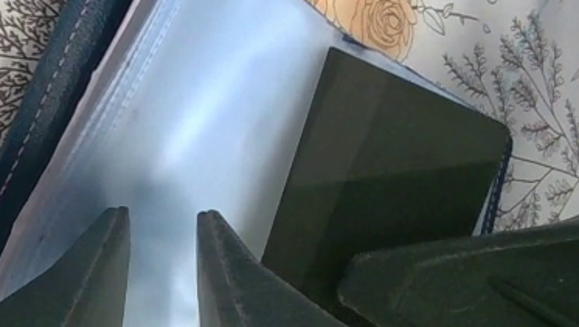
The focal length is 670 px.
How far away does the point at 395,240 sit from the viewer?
0.185 m

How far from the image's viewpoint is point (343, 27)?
0.196 m

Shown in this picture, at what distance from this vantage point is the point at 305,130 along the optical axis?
0.176 m

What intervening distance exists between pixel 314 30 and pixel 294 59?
1.1 cm

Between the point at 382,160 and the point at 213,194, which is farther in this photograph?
the point at 382,160

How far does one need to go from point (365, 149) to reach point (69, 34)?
0.271 ft

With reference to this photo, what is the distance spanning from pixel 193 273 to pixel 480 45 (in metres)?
0.135

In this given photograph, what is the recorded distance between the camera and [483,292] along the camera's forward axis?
0.565 feet

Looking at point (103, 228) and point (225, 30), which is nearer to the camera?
point (103, 228)

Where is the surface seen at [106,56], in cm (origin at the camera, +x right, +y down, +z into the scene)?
(-4.0, -2.3, 14.1)

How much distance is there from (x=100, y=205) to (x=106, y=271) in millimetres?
27

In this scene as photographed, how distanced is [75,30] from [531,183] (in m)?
0.187

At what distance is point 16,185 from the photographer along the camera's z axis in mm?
135

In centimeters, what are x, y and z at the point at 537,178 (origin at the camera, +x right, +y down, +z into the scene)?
(9.0, 0.5, 26.8)

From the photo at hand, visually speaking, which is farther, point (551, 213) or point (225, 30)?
point (551, 213)

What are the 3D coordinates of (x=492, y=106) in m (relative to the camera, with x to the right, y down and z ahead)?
(0.069, -0.020, 0.246)

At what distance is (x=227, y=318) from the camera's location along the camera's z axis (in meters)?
0.093

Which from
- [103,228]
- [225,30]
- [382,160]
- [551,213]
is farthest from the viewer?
[551,213]

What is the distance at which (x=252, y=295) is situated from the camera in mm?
96

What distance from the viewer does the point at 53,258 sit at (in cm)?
13.8

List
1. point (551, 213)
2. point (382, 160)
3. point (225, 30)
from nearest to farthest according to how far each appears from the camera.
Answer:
point (225, 30), point (382, 160), point (551, 213)

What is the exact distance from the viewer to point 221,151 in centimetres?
16.0
